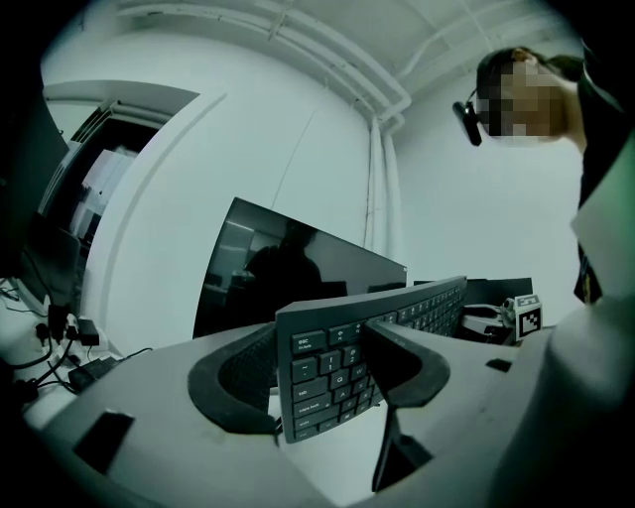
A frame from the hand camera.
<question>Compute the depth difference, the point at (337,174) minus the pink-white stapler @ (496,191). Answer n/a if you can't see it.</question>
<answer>n/a</answer>
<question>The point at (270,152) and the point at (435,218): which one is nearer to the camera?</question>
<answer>the point at (270,152)</answer>
